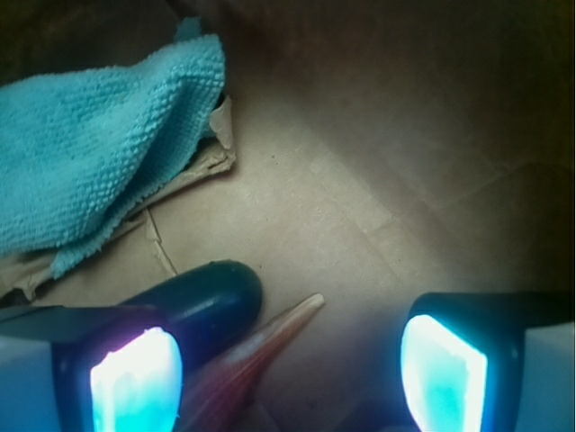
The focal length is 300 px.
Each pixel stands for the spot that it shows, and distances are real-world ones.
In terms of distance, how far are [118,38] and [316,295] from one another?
0.134 meters

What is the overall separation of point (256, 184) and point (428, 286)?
0.223 feet

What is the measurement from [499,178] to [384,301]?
50 mm

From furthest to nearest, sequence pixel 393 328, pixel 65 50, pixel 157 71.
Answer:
pixel 65 50 → pixel 393 328 → pixel 157 71

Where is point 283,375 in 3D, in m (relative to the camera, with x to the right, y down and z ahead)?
(0.003, 0.052, 0.098)

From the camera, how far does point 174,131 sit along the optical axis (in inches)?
3.53

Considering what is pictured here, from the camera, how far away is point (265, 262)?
4.11 inches

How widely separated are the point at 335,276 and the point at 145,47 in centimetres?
12.0

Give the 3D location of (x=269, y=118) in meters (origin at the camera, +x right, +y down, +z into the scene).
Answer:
(-0.002, -0.038, 0.110)

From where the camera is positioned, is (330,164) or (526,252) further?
(330,164)

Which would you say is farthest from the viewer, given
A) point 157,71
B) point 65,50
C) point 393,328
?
point 65,50

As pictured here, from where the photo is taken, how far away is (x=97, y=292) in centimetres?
10.7

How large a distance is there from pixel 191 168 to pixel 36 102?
49 mm

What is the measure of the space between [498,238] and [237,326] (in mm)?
82

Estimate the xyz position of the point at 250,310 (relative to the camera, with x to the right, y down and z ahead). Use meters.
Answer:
(-0.007, 0.028, 0.093)

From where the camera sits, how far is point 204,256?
4.19 inches

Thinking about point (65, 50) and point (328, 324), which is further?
point (65, 50)

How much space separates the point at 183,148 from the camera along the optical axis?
0.097m

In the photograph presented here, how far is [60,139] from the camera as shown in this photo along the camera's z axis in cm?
8.3

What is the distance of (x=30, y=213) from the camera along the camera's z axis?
8.2 centimetres

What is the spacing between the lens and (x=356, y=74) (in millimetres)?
91

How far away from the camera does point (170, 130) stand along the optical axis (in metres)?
0.088

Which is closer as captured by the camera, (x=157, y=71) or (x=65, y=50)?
(x=157, y=71)
